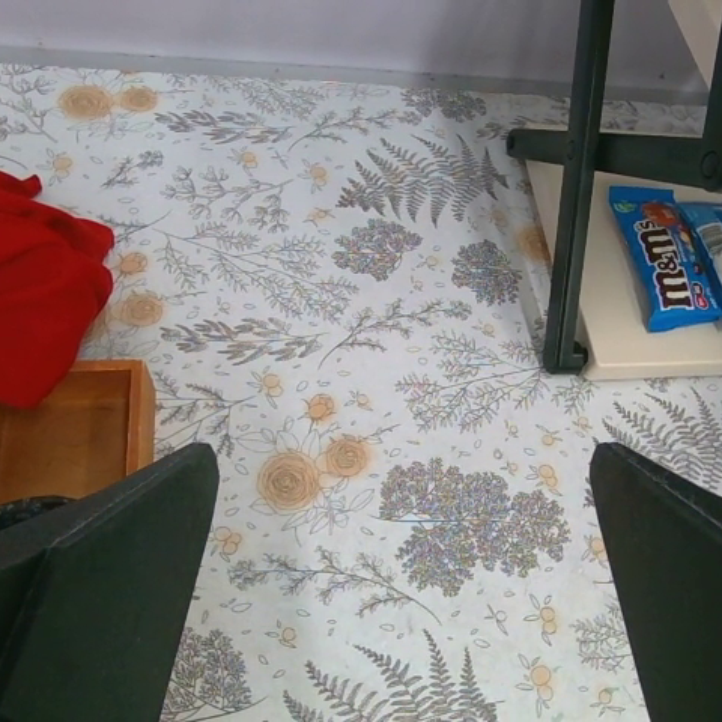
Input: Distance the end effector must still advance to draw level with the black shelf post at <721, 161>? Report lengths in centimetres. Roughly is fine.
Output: 19 cm along the approach axis.
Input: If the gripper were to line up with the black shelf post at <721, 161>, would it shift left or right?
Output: I'm going with right.
